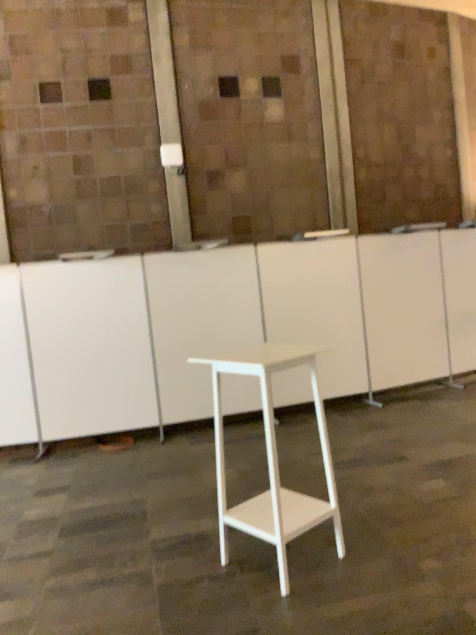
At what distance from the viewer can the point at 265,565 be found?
2.96 metres

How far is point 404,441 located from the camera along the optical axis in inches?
187

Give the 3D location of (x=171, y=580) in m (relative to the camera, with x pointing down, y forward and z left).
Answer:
(1.46, 2.89, 0.36)

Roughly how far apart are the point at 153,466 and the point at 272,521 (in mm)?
2163

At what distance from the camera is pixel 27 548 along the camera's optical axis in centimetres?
344

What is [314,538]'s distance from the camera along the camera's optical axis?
3.19 meters

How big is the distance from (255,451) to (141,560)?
189 centimetres

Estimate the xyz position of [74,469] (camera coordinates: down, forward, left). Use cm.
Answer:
(146, 493, 150)

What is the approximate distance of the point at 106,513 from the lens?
386 centimetres

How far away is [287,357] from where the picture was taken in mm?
2908

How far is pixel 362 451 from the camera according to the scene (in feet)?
15.0

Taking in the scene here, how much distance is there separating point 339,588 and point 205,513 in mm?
1263

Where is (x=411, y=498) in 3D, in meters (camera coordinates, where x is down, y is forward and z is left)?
(1.27, 3.61, -1.18)

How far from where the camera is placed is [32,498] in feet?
14.1

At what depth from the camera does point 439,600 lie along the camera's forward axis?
2.50 m
